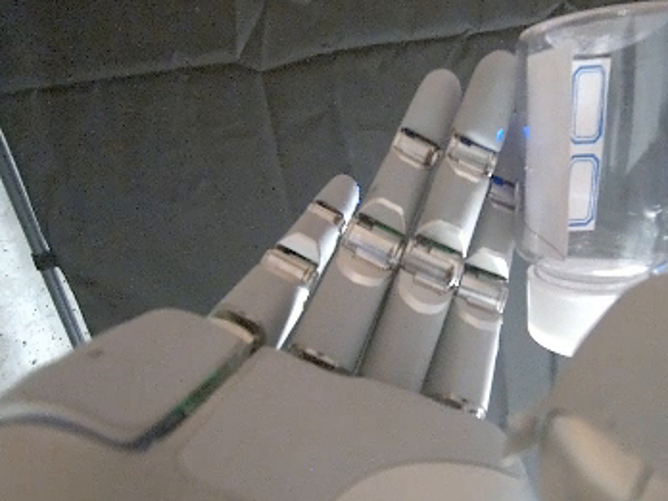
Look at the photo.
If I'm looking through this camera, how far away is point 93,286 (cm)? 75.4 centimetres
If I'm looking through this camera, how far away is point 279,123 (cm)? 62.1 centimetres
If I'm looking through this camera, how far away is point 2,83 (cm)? 68.4 centimetres
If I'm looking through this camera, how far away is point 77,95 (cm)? 66.7 centimetres
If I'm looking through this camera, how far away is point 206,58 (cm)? 61.9 centimetres
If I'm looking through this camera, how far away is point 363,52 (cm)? 57.4 centimetres
